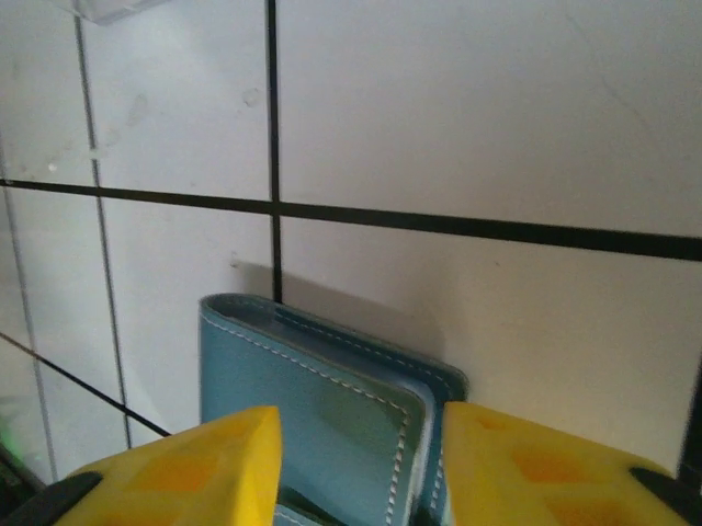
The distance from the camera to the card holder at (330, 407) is 9.6 centimetres.
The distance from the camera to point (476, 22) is 8.2 centimetres.
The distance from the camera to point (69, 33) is 16.5 centimetres.
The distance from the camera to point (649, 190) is 7.2 centimetres.
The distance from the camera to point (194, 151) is 13.6 centimetres.
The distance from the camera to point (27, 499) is 30.2 centimetres.
